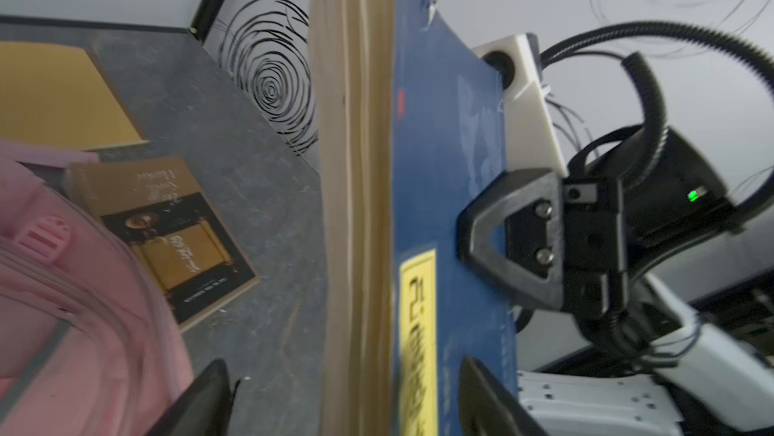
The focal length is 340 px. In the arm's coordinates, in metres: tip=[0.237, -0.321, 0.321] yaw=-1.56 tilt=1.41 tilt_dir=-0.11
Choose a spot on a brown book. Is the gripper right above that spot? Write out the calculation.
Brown book: at (172, 233)
Where the gripper would land: (343, 376)
Error right in the picture ≈ -0.040 m
Error up in the picture ≈ 0.253 m
Picture right, in the arm's axes = (cos(yaw), sin(yaw)) = (cos(-1.56), sin(-1.56)) = (0.011, -1.000)
Picture up, in the arm's axes = (-sin(yaw), cos(yaw)) = (1.000, 0.011)
Move = error right · picture right + error up · picture up = -0.040 · (0.011, -1.000) + 0.253 · (1.000, 0.011) = (0.253, 0.043) m
Target = tip + move = (0.237, -0.321) + (0.253, 0.043) = (0.490, -0.278) m
Distance to move = √(0.253² + 0.043²) = 0.257 m
Lined up (within 0.02 m)? 0.257 ≥ 0.02, so no
